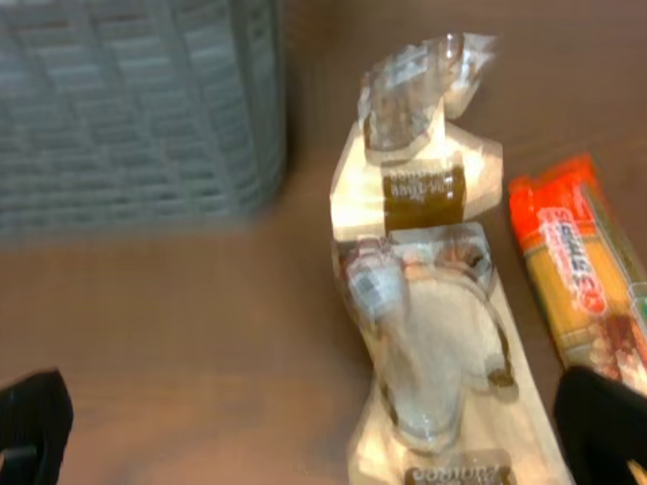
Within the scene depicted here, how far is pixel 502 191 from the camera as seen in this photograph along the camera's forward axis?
388 mm

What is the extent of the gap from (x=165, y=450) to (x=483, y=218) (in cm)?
30.7

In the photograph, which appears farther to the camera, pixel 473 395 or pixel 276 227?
pixel 276 227

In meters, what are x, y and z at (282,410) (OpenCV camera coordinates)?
(-0.029, 0.118, 0.308)

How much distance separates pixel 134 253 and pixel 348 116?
0.815 ft

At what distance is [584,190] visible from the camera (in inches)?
13.49

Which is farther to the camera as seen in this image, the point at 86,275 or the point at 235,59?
the point at 86,275

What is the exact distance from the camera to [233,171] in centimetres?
29.9

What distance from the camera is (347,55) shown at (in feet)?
1.660

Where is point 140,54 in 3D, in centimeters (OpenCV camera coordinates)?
(-8.6, -8.9, 20.5)

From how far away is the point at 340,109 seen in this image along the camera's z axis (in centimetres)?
46.0

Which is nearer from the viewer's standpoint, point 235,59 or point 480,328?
point 235,59

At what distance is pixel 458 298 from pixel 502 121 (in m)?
0.208

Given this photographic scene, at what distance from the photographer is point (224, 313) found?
0.349 metres

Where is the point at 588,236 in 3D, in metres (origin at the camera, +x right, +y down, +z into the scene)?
(0.197, -0.005, 0.321)

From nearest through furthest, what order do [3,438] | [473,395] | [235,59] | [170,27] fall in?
[3,438] → [170,27] → [235,59] → [473,395]

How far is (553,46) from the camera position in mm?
491

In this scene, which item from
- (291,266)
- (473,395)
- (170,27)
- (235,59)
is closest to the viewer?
(170,27)

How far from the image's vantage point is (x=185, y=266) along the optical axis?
0.373 m

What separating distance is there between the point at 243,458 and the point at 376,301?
0.139 metres

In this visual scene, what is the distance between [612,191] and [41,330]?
0.500 metres

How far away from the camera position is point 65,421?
94 mm

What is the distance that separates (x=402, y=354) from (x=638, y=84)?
40.0 centimetres
